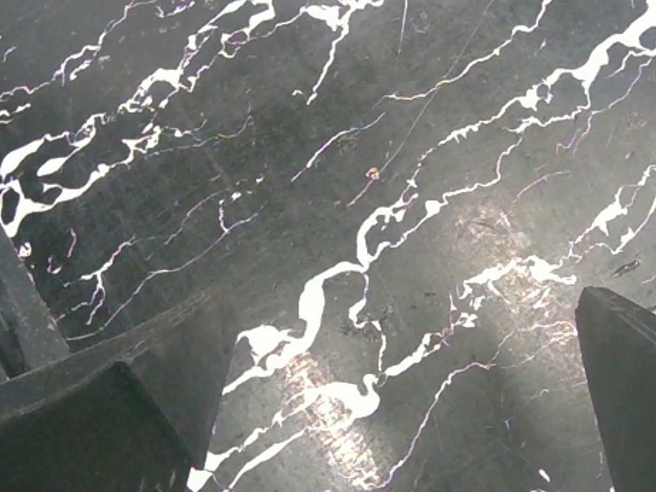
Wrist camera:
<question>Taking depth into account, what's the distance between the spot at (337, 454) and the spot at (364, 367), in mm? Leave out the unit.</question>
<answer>39</answer>
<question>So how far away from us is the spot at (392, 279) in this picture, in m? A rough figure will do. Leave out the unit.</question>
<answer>0.28</answer>
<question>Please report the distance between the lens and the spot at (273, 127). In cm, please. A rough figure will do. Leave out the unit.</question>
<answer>30</answer>
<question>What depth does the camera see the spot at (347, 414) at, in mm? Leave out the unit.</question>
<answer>274</answer>
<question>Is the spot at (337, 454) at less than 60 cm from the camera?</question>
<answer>yes</answer>
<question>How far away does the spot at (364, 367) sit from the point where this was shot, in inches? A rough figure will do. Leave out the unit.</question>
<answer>11</answer>
